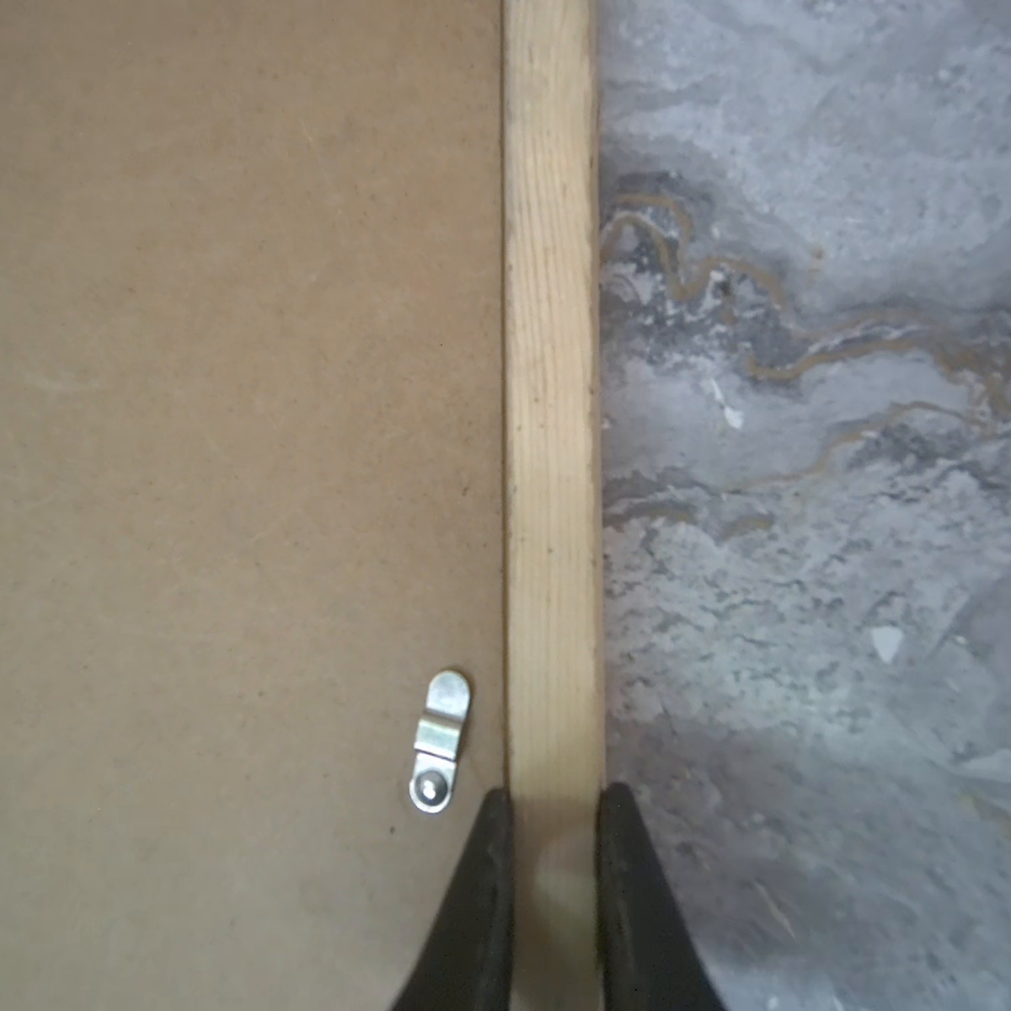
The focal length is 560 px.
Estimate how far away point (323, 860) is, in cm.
10.9
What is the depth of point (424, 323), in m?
0.115
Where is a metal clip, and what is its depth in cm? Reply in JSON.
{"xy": [437, 739], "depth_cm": 10.7}
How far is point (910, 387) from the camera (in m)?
0.100
